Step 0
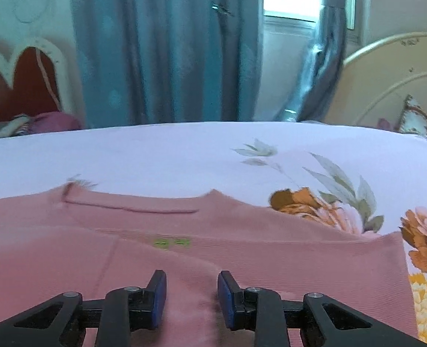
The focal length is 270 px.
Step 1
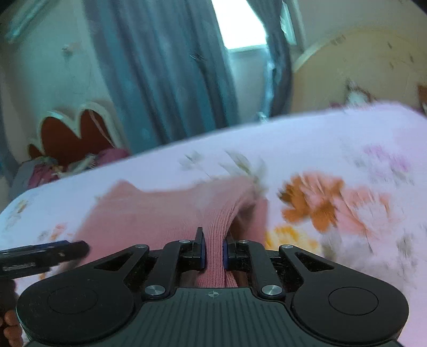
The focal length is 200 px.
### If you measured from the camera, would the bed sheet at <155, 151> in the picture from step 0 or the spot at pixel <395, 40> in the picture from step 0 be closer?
the bed sheet at <155, 151> in the picture from step 0

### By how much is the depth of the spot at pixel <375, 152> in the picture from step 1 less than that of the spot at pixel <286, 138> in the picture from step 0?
4.9 inches

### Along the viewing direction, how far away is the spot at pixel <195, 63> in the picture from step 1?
about 39.5 inches

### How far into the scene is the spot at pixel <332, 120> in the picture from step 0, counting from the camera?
about 48.3 inches

